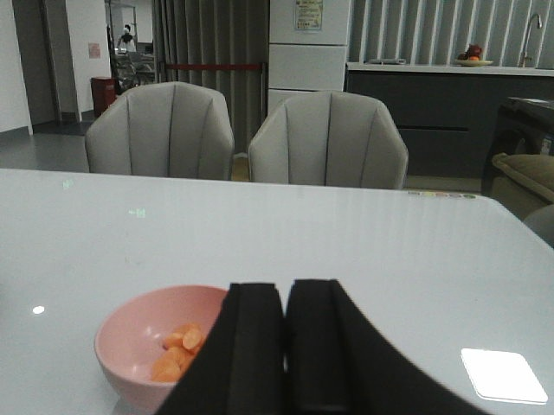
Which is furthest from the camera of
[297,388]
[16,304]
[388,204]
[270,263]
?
[388,204]

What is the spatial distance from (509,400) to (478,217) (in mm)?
469

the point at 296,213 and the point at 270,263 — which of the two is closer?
the point at 270,263

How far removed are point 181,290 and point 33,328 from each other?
167 millimetres

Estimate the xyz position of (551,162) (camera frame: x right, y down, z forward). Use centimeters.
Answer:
(93.6, -11.7, 145.1)

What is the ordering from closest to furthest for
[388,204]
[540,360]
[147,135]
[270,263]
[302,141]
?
[540,360] → [270,263] → [388,204] → [302,141] → [147,135]

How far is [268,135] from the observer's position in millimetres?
1306

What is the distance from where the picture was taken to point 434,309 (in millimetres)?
507

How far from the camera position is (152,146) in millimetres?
1446

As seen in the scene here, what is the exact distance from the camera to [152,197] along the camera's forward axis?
0.841m

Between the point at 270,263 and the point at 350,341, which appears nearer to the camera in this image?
the point at 350,341

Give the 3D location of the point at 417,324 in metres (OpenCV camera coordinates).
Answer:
(0.160, 0.142, 0.480)

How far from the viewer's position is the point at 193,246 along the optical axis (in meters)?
0.645

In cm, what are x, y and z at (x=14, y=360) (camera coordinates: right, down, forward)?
(-24.5, 15.4, 40.5)

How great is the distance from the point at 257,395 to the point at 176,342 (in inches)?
14.00

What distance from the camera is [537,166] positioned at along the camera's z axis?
4.814 ft

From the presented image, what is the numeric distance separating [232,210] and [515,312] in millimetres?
471

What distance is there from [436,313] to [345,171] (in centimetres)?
86.8

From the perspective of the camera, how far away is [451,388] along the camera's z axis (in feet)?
1.279

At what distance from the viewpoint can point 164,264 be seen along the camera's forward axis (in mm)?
590

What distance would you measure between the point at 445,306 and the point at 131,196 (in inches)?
23.69

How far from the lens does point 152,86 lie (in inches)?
57.18

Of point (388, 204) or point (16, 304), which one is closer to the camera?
point (16, 304)
